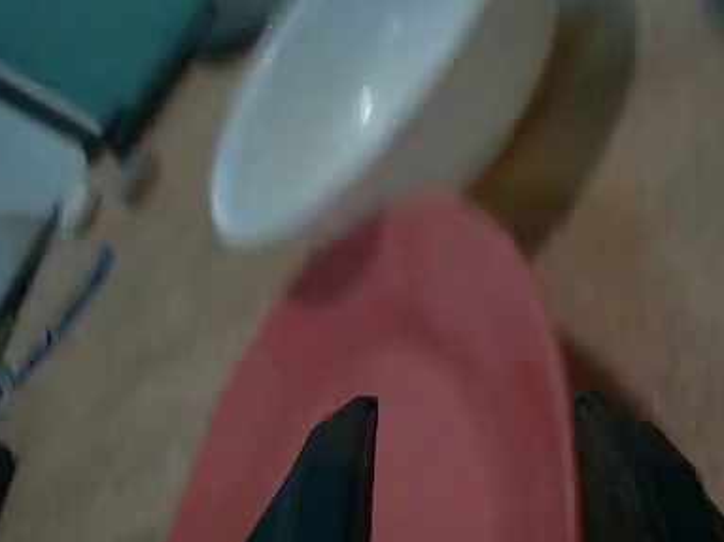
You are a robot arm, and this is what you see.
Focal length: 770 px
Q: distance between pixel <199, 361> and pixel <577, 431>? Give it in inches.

Approximately 10.7 in

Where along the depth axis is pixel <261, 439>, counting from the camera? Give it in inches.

Approximately 9.8 in

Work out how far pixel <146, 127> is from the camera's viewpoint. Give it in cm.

Approximately 72.4 cm

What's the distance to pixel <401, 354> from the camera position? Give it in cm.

Approximately 20.8 cm

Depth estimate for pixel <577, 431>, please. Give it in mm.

Approximately 104 mm

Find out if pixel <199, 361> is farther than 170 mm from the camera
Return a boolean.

True

